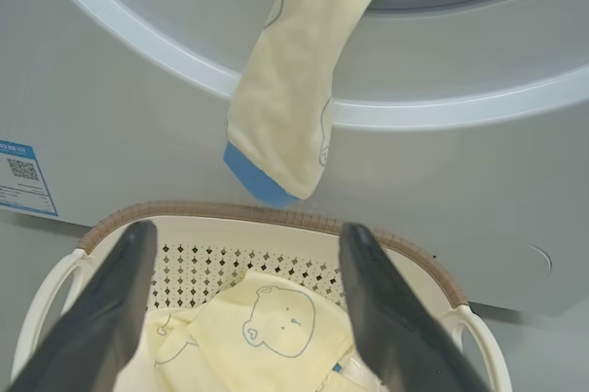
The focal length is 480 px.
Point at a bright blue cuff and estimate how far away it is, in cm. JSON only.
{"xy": [249, 170], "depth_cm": 34.4}
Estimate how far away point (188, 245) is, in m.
0.407
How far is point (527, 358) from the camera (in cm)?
46.5
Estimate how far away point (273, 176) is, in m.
0.325
